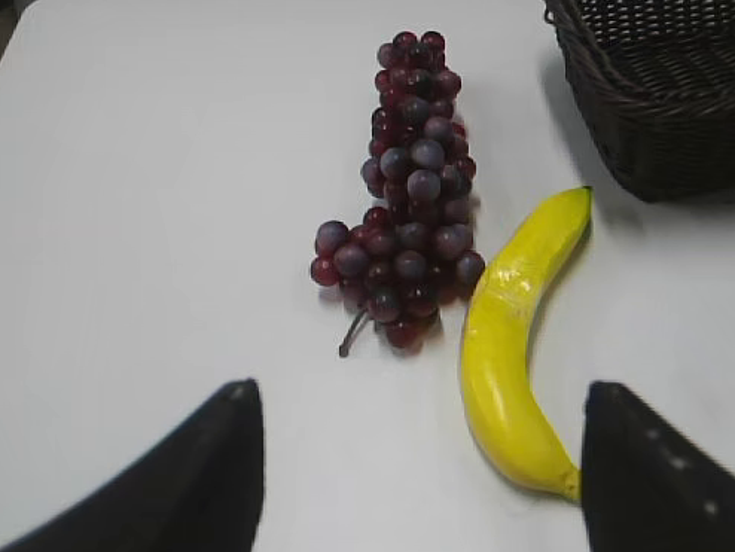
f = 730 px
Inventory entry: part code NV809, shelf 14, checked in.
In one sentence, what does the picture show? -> The picture shows grapes and a banana on a white surface near a dark woven basket, with black gripper fingers in the foreground.
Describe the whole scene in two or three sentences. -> A bunch of dark red and purple grapes lies on a plain white surface, with a yellow banana to its right. Part of a dark woven basket is visible in the top right corner. Two black gripper fingers reach in from the bottom of the view.
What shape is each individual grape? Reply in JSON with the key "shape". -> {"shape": "round"}
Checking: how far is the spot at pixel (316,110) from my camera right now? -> 51.7 centimeters
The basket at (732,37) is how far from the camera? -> 48.0 centimeters
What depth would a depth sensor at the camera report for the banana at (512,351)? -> 33.9 centimeters
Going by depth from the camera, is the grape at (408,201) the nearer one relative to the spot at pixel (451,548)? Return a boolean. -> false
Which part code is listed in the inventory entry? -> Part code NV809
